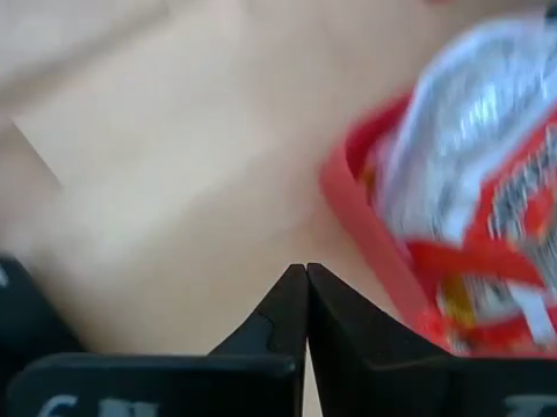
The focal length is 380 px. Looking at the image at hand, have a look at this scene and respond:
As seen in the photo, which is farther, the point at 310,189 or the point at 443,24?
the point at 443,24

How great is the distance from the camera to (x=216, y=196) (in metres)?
0.22

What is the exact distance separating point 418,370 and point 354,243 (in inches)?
7.78

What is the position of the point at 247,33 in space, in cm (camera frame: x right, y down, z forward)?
(-1.9, -10.6, 22.6)

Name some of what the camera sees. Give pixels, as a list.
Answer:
- red tray (349, 220)

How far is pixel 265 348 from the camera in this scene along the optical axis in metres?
0.06

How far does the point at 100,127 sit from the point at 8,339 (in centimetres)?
11.7

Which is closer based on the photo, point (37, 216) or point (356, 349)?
point (356, 349)

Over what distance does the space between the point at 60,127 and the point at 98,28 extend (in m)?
0.06

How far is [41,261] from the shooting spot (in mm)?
199

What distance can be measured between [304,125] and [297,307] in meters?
0.17

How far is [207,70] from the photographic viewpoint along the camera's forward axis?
22.0 centimetres

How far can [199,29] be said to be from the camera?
0.22 metres

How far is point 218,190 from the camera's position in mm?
220

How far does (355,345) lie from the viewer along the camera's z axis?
6.2 centimetres

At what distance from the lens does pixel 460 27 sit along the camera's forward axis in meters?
0.26

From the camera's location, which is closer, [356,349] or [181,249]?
[356,349]

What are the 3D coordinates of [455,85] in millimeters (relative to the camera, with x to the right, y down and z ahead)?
(74, -52, 159)
